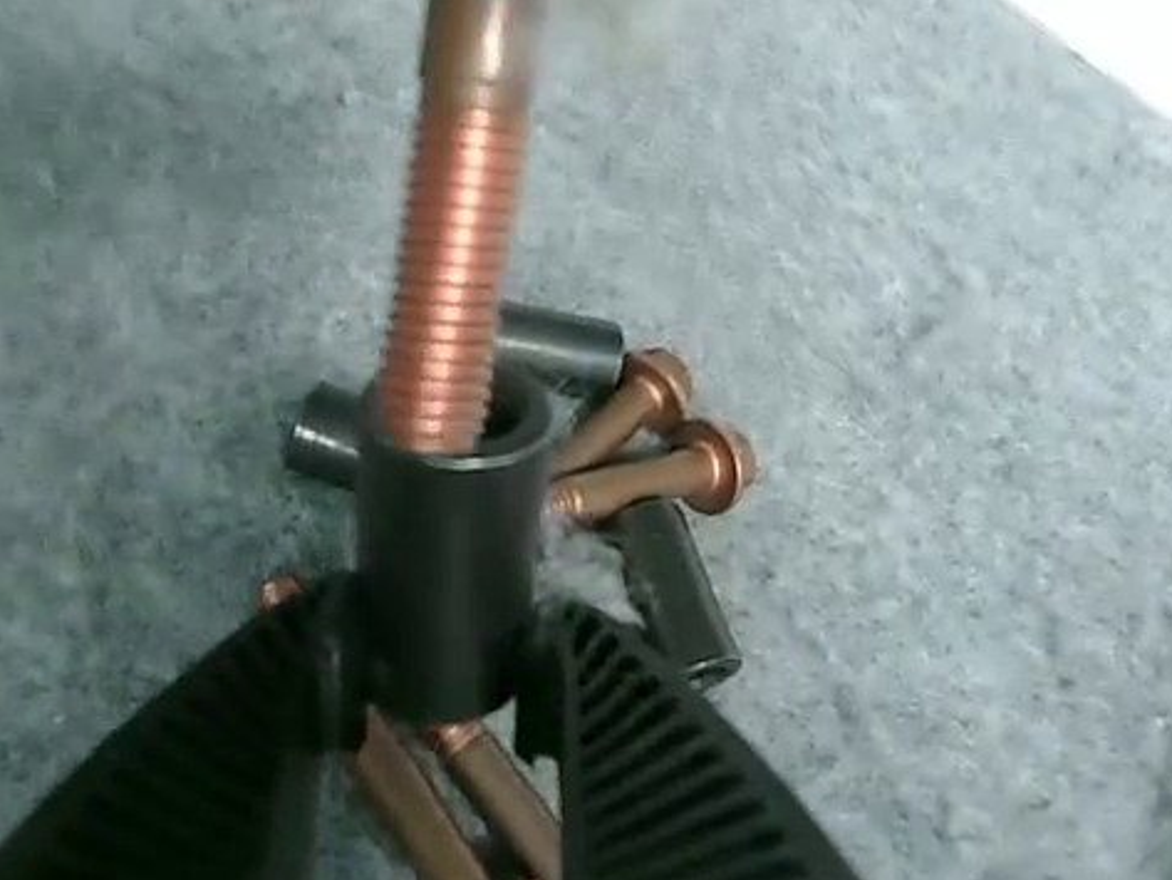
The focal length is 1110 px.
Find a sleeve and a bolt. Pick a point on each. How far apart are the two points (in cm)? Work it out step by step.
Sleeve: pixel (437, 546), depth ~ 10.9 cm
Bolt: pixel (462, 172), depth ~ 10.3 cm
Offset in the image plane ~ 3.5 cm
Depth offset = 10.9 - 10.3 = 0.6 cm
Total distance = sqrt(offset in the image plane**2 + depth offset**2) = sqrt(3.5**2 + 0.6**2) = 3.6 cm
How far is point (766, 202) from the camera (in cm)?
29.5
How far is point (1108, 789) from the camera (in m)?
0.216
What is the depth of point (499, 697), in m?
0.123
